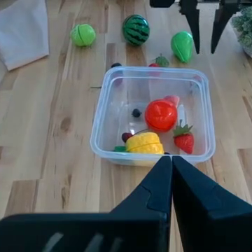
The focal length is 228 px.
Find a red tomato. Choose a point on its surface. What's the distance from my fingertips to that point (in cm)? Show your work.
Where the fingertips would meet: at (172, 165), depth ≈ 10.9 cm
Red tomato: at (161, 113), depth ≈ 36.7 cm
Ahead = object depth - fingertip depth = 36.7 - 10.9 = 25.8 cm
Right of the fingertips ≈ 0.7 cm
Down from the fingertips ≈ -4.0 cm
Total distance = √(ahead² + right² + down²) = √(25.8² + 0.7² + (-4.0)²) = 26.1 cm
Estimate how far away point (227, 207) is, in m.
0.061
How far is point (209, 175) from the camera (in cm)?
35.0
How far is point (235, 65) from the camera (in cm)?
49.1
